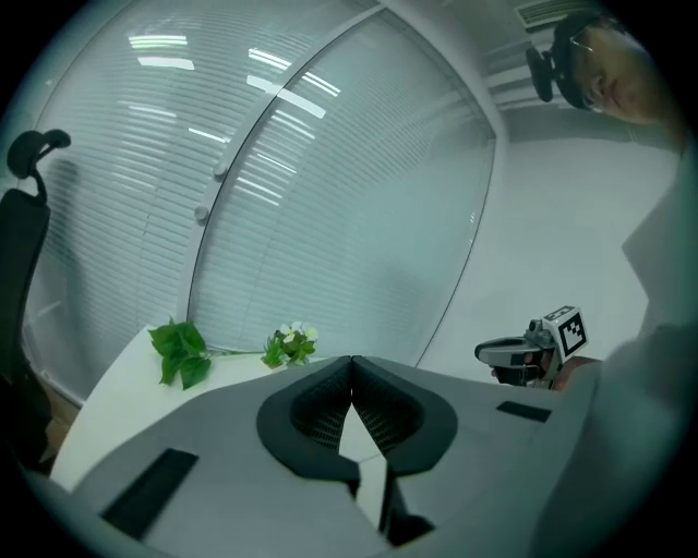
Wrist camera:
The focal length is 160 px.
Now find how far the surface at 223,326 is from the surface at 457,245.
Answer: 1.103 m
What depth does the camera see the surface at 457,245 at?
Answer: 0.804 m
Depth to the surface at 208,299, please.
Answer: 0.386 m
How long would a straight line from the surface at 372,301 to the surface at 208,299 be?
Answer: 0.552 m
